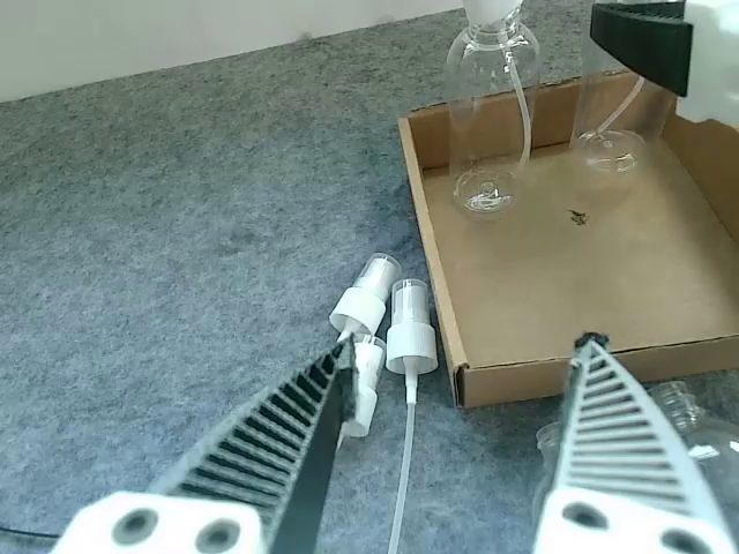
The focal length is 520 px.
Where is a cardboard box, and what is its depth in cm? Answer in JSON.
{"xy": [644, 274], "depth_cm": 24.8}
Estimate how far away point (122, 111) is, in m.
0.399
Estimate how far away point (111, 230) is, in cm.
32.6
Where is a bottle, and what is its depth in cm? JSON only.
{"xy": [493, 54], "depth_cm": 21.7}
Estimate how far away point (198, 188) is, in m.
0.335
